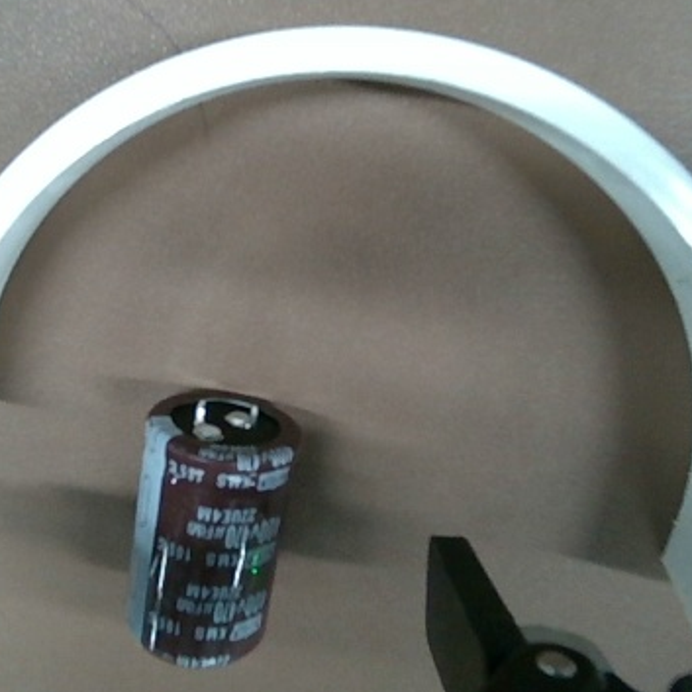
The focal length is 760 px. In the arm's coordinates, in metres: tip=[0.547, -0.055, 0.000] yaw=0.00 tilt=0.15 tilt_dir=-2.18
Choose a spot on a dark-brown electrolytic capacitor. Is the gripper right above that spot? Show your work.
Dark-brown electrolytic capacitor: pixel (210, 528)
Where the gripper would land: (203, 577)
Error right in the picture: about 0.005 m
Error up in the picture: about 0.024 m
Picture right, in the arm's axes = (cos(yaw), sin(yaw)) = (cos(0.00), sin(0.00)) = (1.000, 0.000)
Picture up, in the arm's axes = (-sin(yaw), cos(yaw)) = (0.000, 1.000)
Move = error right * picture right + error up * picture up = 0.005 * (1.000, 0.000) + 0.024 * (0.000, 1.000) = (0.005, 0.024) m
New position = tip + move = (0.547, -0.055) + (0.005, 0.024) = (0.552, -0.031) m
Length of the move = sqrt(0.005^2 + 0.024^2) = 0.025 m
Lined up (within 0.02 m)? 0.025 >= 0.02, so no
